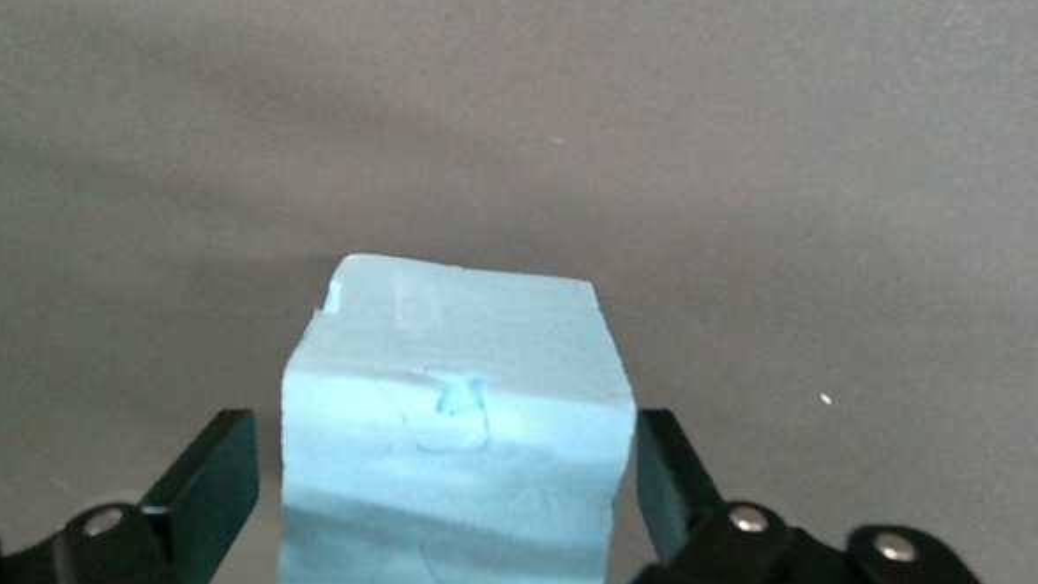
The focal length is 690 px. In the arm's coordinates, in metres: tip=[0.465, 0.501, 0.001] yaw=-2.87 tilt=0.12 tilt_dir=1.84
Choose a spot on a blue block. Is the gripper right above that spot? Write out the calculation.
Blue block: at (458, 447)
Going straight down, the gripper lands at: (432, 443)
Error right in the image ≈ 0.007 m
Error up in the image ≈ 0.026 m
Image right, in the arm's axes = (cos(yaw), sin(yaw)) = (cos(-2.87), sin(-2.87)) = (-0.963, -0.268)
Image up, in the arm's axes = (-sin(yaw), cos(yaw)) = (0.268, -0.963)
Move = error right · image right + error up · image up = 0.007 · (-0.963, -0.268) + 0.026 · (0.268, -0.963) = (0.000, -0.027) m
Goal = tip + move = (0.465, 0.501) + (0.000, -0.027) = (0.465, 0.474) m
Length of the move = √(0.000² + (-0.027)²) = 0.027 m
Lined up (within 0.02 m)? 0.027 ≥ 0.02, so no
